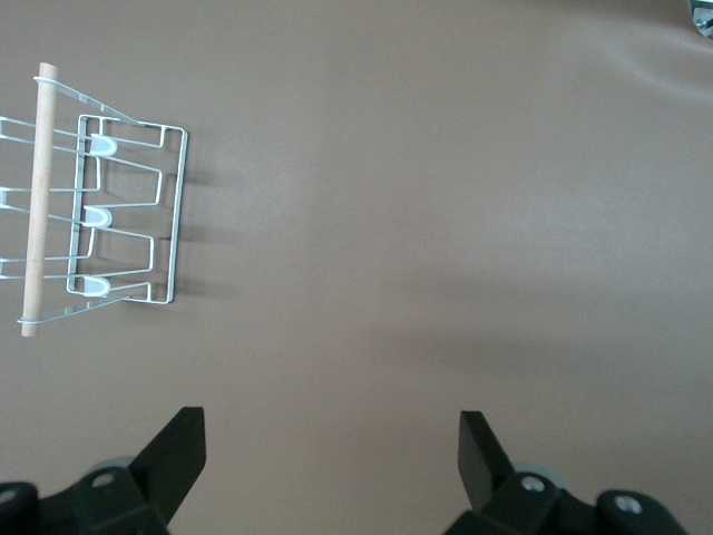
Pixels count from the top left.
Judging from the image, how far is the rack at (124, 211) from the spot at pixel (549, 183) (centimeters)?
55.7 cm
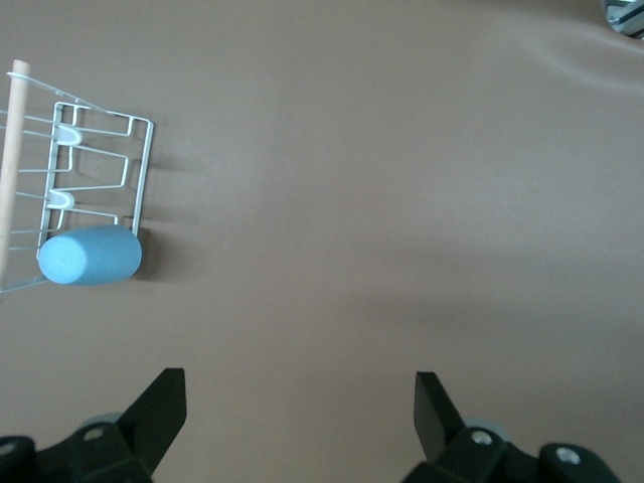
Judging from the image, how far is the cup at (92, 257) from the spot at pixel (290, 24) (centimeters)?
40.0 cm
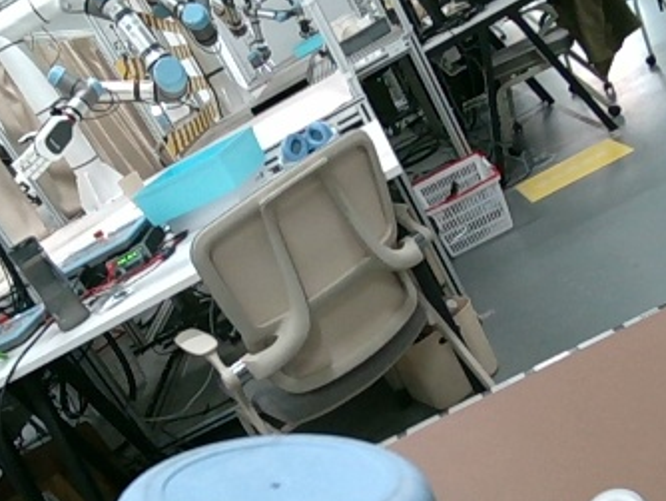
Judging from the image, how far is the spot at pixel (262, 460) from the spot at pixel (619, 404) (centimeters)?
45.0 cm
